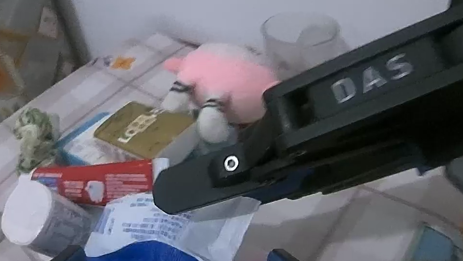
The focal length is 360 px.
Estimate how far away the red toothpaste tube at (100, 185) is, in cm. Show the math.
Physical size ~ 3.0 cm
Opposite edges: (99, 164), (102, 205)
Apparent size = sqrt((102 - 99)**2 + (205 - 164)**2) = 41 px
Depth = focal length * physical size / apparent size = 360 * 3.0 / 41 = 26.3 cm
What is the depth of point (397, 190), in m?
0.248
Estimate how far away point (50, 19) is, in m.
0.647
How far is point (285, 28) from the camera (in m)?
0.339
